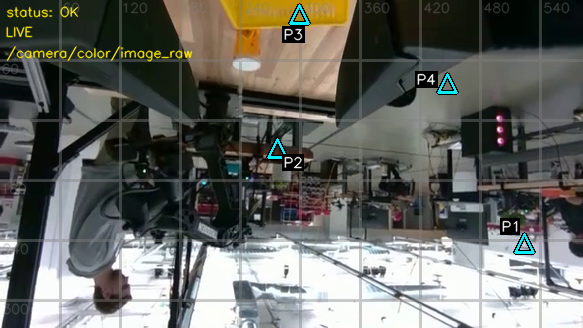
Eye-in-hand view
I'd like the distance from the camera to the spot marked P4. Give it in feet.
Around 8.3 ft.
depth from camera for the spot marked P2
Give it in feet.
Around 5.8 ft.
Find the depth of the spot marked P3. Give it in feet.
Around 1.3 ft.
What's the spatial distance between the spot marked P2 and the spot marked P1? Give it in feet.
Around 14.1 ft.
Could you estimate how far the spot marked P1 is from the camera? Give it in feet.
Around 13.5 ft.
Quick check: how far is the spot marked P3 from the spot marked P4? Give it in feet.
Around 8.5 ft.
